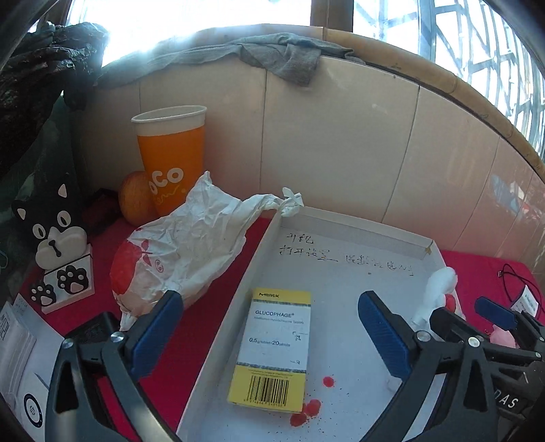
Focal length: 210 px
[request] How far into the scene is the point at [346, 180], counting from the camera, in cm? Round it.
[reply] 27
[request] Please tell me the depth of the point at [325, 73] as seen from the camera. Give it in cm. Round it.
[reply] 19
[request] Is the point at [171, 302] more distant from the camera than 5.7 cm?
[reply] yes
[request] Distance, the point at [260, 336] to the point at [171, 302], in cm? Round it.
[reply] 9
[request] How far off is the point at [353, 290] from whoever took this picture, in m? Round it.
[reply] 0.23
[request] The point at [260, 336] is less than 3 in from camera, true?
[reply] no
